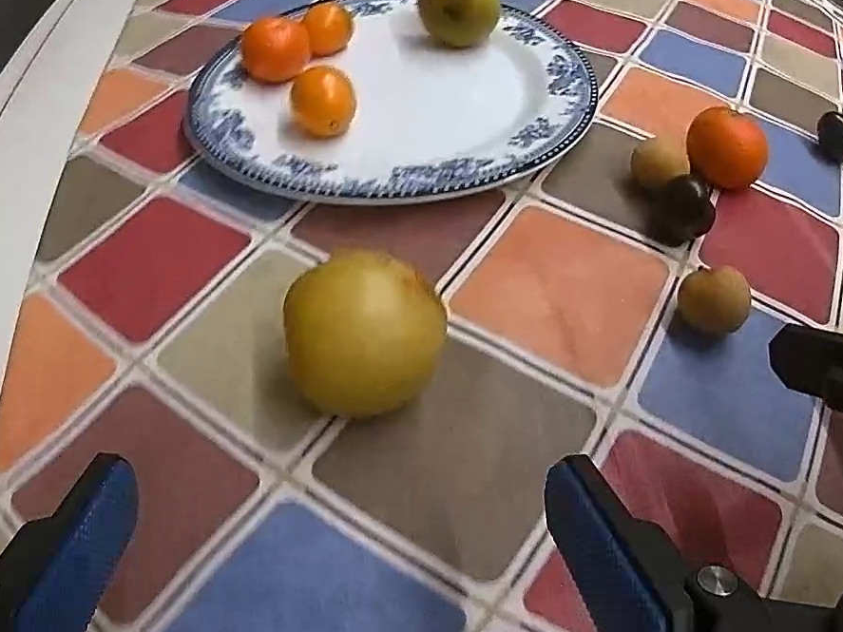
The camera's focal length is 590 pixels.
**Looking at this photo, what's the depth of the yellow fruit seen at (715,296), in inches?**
Roughly 6.7 inches.

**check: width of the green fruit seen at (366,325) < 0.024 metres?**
No.

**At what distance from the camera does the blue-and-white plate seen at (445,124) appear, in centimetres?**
Roughly 27.0 centimetres.

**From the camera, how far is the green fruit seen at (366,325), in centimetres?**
Roughly 15.5 centimetres.

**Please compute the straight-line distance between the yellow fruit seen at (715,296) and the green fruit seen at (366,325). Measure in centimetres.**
Roughly 12.1 centimetres.

